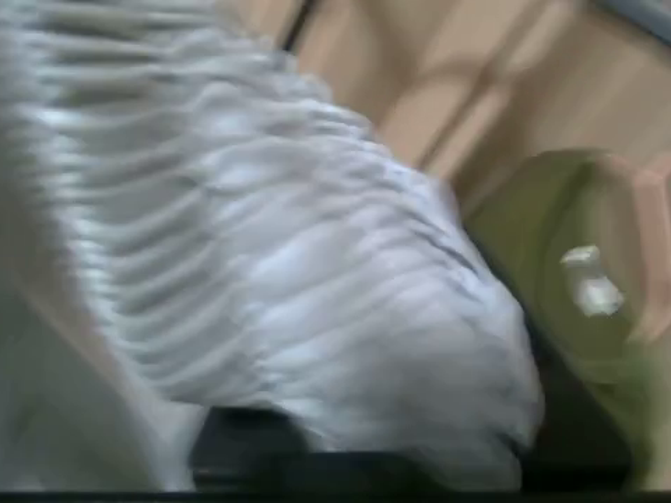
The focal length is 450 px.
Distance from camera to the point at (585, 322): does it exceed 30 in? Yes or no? No.
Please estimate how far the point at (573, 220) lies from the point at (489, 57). ~220 mm.
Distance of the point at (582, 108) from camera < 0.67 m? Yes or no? Yes.
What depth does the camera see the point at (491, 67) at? ~493 mm.
